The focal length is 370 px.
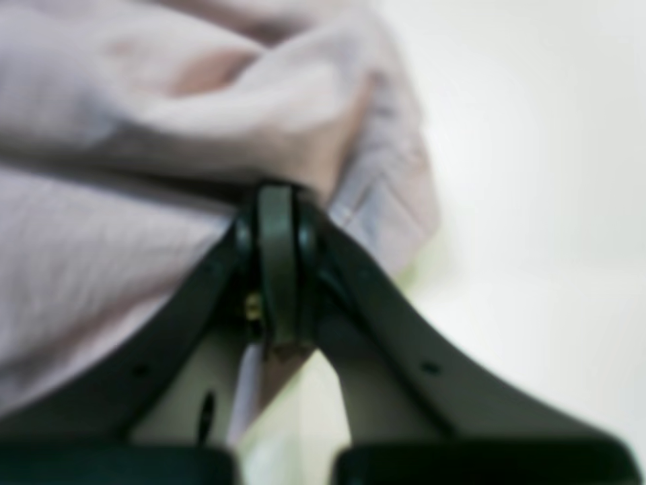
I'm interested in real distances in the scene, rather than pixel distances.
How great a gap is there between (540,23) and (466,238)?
0.082m

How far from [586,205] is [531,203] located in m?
0.021

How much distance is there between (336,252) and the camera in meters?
0.090

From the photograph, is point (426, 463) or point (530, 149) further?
point (530, 149)

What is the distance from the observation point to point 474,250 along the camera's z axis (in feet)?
0.425

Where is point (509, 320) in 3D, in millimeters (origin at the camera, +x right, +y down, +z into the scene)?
(63, 27, 131)

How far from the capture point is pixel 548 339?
5.27 inches

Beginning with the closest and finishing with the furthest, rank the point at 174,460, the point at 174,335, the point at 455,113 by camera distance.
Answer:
the point at 174,460 → the point at 174,335 → the point at 455,113

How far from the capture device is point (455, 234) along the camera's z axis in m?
0.129

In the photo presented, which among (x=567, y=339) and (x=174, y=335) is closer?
(x=174, y=335)

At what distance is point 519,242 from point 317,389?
8.4cm

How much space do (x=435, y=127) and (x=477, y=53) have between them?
0.104 feet

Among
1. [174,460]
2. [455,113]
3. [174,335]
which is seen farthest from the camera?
[455,113]

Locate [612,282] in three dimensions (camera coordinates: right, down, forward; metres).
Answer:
(0.101, 0.014, 0.139)

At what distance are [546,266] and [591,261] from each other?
1.7 centimetres

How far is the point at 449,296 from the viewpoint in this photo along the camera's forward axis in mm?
128

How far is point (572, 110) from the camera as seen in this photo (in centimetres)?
13.6

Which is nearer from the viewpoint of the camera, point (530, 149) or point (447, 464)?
point (447, 464)

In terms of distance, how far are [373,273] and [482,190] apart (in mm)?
67

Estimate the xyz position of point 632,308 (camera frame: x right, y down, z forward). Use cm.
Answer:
(10.9, 2.4, 14.0)

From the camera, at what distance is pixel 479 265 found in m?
0.130

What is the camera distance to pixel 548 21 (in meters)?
0.138

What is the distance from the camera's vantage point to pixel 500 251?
13.1 centimetres
